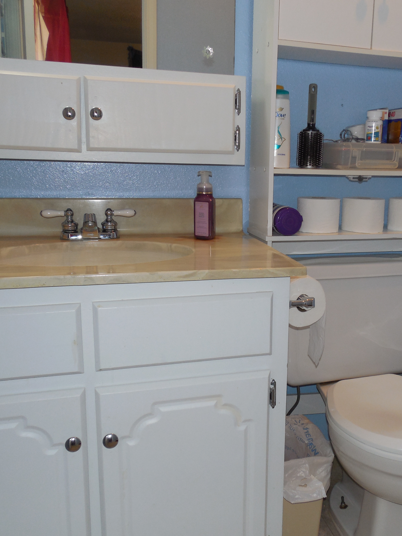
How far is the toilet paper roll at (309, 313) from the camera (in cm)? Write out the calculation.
Edge pixels: (307, 275), (307, 326)
True size ≈ 12.5 cm
Apparent size = 326 - 275 = 51 px
Focal length ≈ 520 px
Distance from the camera = focal length · true size / apparent size = 520 · 12.5 / 51 = 127.5 cm
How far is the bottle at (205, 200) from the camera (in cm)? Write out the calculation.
Edge pixels: (204, 170), (204, 239)
True size ≈ 19.3 cm
Apparent size = 239 - 170 = 69 px
Distance from the camera = focal length · true size / apparent size = 520 · 19.3 / 69 = 145.4 cm
